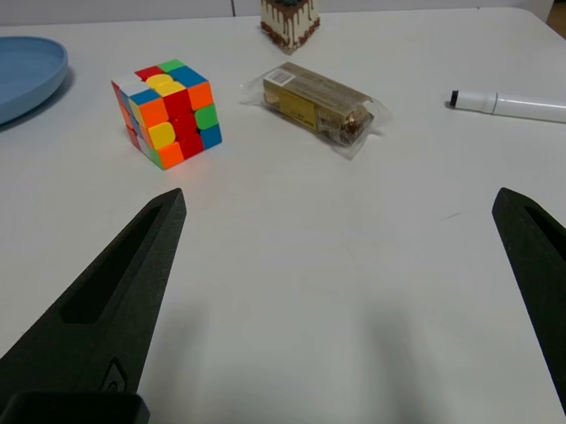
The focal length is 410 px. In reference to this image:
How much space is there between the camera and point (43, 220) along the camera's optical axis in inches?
11.23

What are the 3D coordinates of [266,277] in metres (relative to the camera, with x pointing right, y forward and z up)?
(-0.009, 0.235, -0.038)

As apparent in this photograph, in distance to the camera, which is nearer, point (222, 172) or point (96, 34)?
point (222, 172)

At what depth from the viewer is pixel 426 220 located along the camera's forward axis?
258 mm

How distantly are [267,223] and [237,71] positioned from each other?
0.782 ft

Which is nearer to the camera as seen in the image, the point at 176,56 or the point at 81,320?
the point at 81,320

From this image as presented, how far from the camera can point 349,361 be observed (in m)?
0.193

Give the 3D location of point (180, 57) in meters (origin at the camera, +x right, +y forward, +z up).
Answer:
(-0.119, 0.479, 0.180)

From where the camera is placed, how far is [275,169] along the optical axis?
310mm

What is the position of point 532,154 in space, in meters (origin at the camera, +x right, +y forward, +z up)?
(0.191, 0.300, 0.044)

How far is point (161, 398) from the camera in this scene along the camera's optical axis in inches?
7.41

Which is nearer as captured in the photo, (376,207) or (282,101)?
(376,207)

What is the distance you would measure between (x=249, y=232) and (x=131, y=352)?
7.07 inches

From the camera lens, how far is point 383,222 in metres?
0.260

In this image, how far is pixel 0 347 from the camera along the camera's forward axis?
0.214 metres

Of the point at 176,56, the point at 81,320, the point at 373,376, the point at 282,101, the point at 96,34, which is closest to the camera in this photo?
the point at 81,320

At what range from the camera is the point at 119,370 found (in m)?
0.078

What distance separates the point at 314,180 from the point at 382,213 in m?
0.058

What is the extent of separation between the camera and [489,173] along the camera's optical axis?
0.288 m

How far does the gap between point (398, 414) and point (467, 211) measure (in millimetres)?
145

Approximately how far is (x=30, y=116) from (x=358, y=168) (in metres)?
0.318

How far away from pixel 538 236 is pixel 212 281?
0.179m

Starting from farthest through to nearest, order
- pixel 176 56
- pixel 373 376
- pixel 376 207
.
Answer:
pixel 176 56 > pixel 376 207 > pixel 373 376
